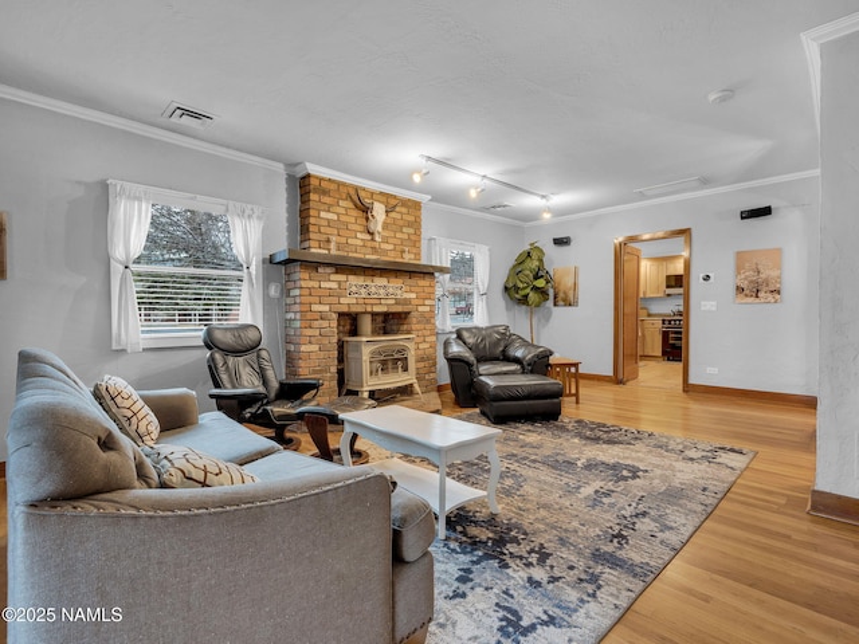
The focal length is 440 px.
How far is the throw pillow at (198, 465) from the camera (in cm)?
120.8
